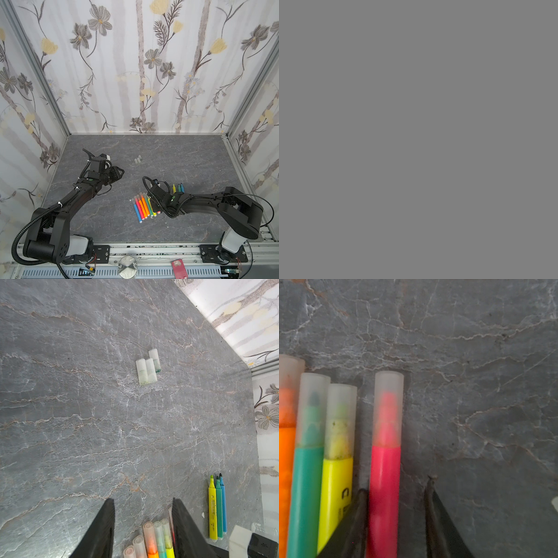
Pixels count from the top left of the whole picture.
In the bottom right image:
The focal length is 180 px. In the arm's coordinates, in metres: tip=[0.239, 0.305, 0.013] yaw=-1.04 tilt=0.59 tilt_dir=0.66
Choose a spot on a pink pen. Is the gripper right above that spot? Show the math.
Pink pen: pixel (384, 492)
Where the gripper would land: (392, 499)
Error right in the picture ≈ -0.002 m
Error up in the picture ≈ 0.006 m
Picture right, in the arm's axes = (cos(yaw), sin(yaw)) = (cos(-1.04), sin(-1.04)) = (0.506, -0.862)
Picture up, in the arm's axes = (-sin(yaw), cos(yaw)) = (0.862, 0.506)
Move = error right * picture right + error up * picture up = -0.002 * (0.506, -0.862) + 0.006 * (0.862, 0.506) = (0.004, 0.005) m
New position = tip + move = (0.239, 0.305) + (0.004, 0.005) = (0.243, 0.310) m
Distance to move = sqrt(0.004^2 + 0.005^2) = 0.006 m
Lined up (within 0.02 m)? 0.006 < 0.02, so yes
